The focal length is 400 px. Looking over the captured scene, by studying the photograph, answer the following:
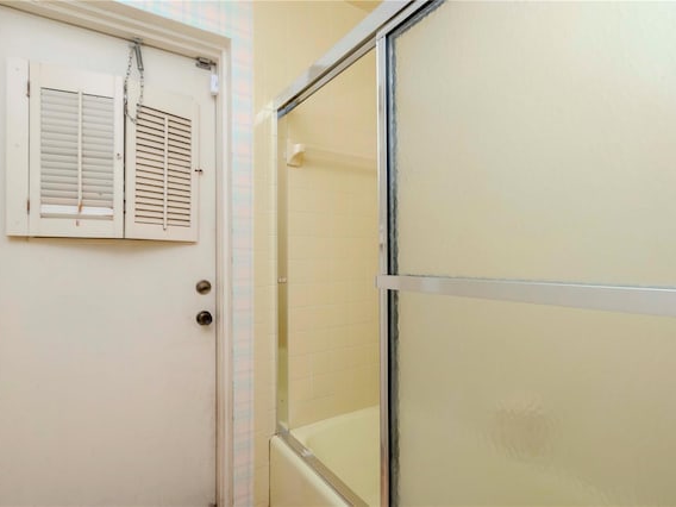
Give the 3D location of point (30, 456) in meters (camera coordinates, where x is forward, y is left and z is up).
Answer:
(1.32, 0.99, -0.65)

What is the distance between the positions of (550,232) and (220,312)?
48.2 inches

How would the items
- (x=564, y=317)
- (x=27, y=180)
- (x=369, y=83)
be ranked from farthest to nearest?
1. (x=369, y=83)
2. (x=27, y=180)
3. (x=564, y=317)

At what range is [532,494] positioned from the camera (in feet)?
3.41

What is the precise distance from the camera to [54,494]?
4.43 feet

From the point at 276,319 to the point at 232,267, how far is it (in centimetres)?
29

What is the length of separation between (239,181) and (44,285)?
28.8 inches

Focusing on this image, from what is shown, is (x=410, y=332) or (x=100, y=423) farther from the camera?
(x=100, y=423)

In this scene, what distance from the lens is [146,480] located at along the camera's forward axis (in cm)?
148

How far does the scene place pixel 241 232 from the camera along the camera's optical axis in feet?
5.14

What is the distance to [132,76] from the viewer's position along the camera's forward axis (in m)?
1.47

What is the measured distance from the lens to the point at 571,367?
101 centimetres

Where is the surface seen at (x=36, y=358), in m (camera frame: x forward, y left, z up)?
(1.34, 0.98, -0.34)

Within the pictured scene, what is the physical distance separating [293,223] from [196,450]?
97 centimetres

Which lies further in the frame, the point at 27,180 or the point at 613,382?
the point at 27,180

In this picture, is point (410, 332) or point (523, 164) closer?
point (523, 164)

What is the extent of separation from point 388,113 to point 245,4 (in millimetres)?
935

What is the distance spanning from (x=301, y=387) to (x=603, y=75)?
146 cm

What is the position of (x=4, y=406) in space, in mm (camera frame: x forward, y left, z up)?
(1289, 1045, -480)

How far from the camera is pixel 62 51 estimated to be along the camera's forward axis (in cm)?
138

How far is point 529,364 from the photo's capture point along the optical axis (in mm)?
1003

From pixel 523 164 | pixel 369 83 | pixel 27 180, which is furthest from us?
pixel 369 83

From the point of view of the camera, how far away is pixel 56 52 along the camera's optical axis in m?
1.37
